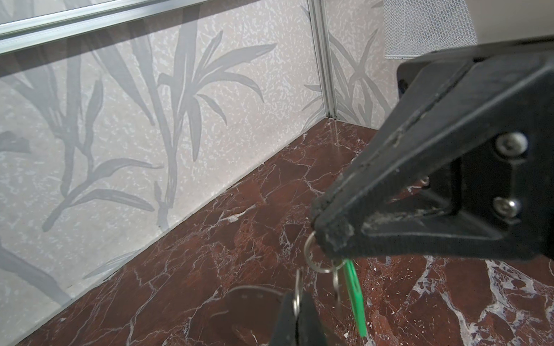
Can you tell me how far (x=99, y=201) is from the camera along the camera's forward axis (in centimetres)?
50.7

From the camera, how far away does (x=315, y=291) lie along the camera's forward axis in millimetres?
362

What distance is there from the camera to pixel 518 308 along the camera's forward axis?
0.872ft

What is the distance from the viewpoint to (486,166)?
74mm

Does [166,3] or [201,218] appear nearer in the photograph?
[166,3]

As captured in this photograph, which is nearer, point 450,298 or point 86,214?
point 450,298

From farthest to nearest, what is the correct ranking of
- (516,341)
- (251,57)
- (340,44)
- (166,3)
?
(340,44)
(251,57)
(166,3)
(516,341)

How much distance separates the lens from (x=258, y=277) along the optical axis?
40.9 centimetres

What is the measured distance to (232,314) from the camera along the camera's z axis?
1.230ft

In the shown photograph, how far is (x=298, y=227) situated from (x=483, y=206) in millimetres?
396

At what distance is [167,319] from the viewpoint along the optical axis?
1.323ft

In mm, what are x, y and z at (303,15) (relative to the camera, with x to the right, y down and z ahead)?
(79, -425, 676)

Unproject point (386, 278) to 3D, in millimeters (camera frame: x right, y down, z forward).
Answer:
(164, 146, 342)

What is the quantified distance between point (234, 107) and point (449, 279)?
0.556 metres

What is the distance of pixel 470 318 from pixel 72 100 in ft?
2.205

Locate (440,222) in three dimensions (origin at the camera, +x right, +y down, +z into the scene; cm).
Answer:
(6.2, 1.7, 8.5)

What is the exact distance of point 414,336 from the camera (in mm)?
281

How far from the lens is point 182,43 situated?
51.6 cm

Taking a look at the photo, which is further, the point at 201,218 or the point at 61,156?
the point at 201,218

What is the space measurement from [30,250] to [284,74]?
2.117ft

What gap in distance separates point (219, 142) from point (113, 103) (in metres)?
0.225

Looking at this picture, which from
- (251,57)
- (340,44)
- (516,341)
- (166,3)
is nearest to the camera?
(516,341)

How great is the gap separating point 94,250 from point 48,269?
0.224ft
